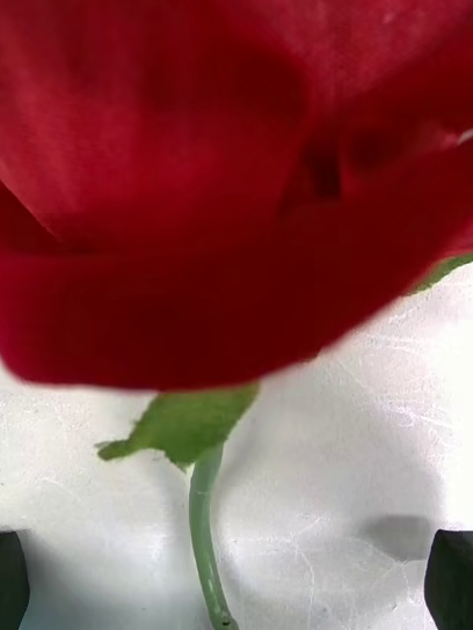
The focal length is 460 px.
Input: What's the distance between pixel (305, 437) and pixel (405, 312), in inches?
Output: 1.4 in
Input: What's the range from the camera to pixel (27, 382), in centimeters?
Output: 9.4 cm
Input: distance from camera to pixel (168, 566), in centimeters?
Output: 10.5 cm
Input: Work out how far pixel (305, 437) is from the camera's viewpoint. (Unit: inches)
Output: 4.0 in
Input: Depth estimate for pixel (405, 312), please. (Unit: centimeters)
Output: 9.8 cm
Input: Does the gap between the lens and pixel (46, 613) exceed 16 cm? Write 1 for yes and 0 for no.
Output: 0
